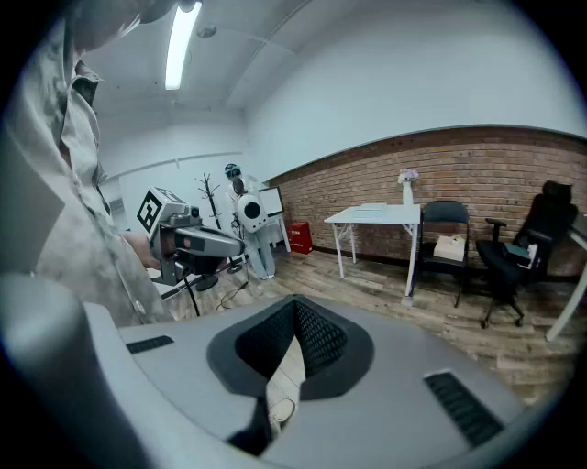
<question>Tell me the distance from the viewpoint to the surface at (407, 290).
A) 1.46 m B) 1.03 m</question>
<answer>B</answer>
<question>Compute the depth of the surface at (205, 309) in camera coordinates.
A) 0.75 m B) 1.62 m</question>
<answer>B</answer>
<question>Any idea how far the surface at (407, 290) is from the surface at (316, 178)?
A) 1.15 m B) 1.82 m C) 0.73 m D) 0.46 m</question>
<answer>B</answer>
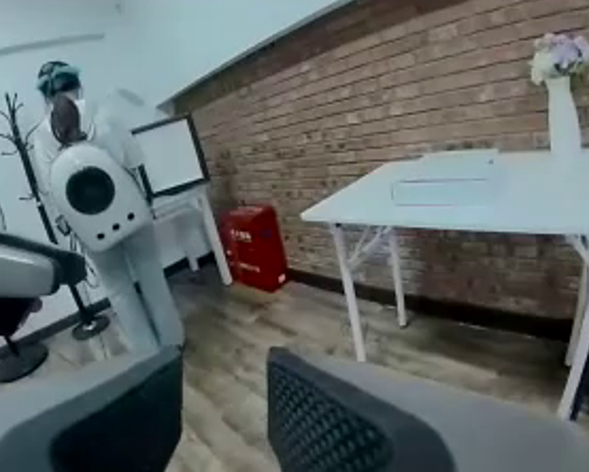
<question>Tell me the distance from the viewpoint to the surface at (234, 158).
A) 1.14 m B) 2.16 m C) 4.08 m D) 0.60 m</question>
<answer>B</answer>
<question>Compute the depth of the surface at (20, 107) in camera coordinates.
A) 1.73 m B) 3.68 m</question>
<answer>A</answer>
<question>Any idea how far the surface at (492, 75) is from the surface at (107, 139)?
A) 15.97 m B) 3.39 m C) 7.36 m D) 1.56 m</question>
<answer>D</answer>
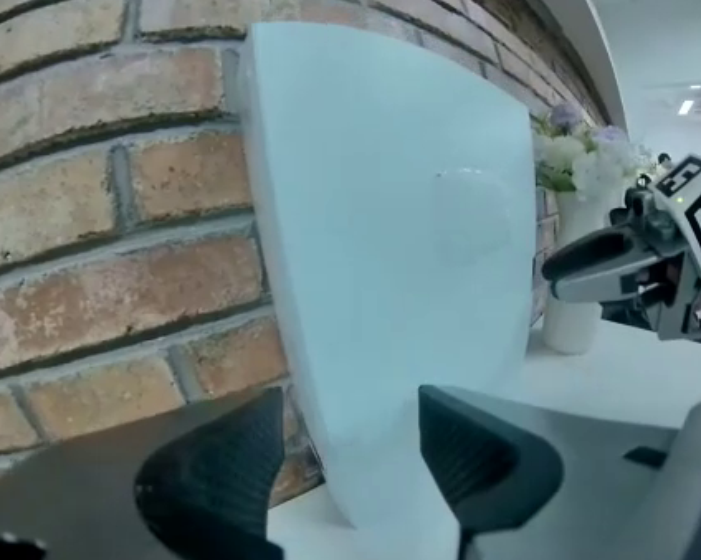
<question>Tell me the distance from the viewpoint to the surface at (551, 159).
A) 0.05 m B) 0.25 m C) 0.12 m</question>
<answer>B</answer>
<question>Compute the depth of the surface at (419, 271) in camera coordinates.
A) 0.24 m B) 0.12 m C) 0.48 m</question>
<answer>B</answer>
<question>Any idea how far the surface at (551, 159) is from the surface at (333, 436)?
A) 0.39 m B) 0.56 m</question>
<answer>A</answer>
